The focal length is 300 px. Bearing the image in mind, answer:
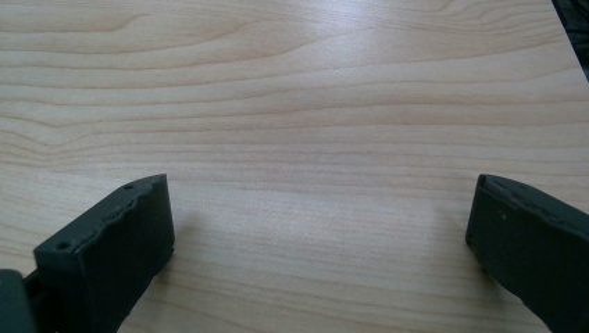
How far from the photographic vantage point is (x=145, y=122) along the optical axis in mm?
117

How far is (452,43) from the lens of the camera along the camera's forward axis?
0.136 metres

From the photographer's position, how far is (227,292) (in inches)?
3.52

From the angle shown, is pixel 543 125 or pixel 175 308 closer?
pixel 175 308

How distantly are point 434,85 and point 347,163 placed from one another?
0.053 metres

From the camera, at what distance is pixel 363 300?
88 mm

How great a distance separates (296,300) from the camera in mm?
88

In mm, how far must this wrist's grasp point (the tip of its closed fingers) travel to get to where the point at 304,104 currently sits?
34

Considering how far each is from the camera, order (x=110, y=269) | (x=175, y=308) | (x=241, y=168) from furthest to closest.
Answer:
(x=241, y=168), (x=175, y=308), (x=110, y=269)

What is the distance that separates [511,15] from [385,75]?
77mm

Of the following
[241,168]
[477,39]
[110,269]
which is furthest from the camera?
[477,39]

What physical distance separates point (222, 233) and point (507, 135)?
0.364 ft

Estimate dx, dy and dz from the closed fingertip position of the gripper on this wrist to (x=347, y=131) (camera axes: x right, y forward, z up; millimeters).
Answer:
(12, 2, 22)

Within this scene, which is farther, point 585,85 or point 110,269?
point 585,85

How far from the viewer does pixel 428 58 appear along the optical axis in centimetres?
13.1

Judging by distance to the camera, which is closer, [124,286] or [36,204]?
[124,286]

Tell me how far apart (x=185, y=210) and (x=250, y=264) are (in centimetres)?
2.9

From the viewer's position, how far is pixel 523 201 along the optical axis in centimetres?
6.8

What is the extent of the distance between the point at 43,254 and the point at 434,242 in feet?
0.326

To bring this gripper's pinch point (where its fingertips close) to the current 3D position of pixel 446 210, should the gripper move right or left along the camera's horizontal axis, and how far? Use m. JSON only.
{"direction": "right", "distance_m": 0.042}

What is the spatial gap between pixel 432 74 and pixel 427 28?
0.029 metres

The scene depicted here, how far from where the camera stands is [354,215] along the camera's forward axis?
10.0cm

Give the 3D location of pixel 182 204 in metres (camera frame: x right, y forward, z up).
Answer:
(-0.037, 0.102, -0.013)

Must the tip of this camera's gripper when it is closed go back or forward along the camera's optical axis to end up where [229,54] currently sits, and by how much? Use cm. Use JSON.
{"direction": "forward", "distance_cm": 2.0}

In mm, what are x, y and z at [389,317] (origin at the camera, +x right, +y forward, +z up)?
(28, 86, -43)

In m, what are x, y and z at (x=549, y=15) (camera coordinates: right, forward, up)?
(0.123, 0.144, 0.073)

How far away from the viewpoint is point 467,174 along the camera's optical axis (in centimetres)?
10.7
